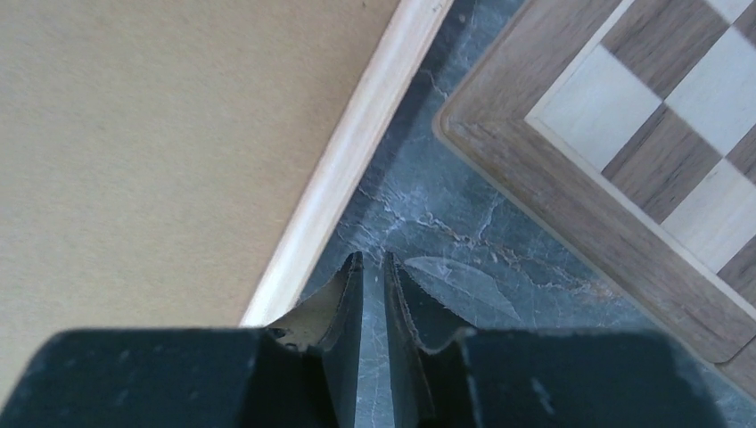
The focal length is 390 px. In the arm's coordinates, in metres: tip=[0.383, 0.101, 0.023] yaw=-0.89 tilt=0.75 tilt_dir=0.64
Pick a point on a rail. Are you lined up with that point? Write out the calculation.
Rail: at (357, 143)
Spot straight below the gripper: (372, 253)
Gap right in the image ~ -0.006 m
Gap up in the image ~ 0.045 m
Image right, in the arm's axes = (cos(yaw), sin(yaw)) = (cos(-0.89), sin(-0.89)) = (0.629, -0.777)
Image up, in the arm's axes = (-sin(yaw), cos(yaw)) = (0.777, 0.629)
Move = gap right * image right + gap up * image up = -0.006 * (0.629, -0.777) + 0.045 * (0.777, 0.629) = (0.031, 0.033) m
New position = tip + move = (0.383, 0.101) + (0.031, 0.033) = (0.414, 0.134) m
Distance to move = sqrt(0.031**2 + 0.033**2) = 0.045 m
Lined up (within 0.02 m)? 0.045 >= 0.02, so no
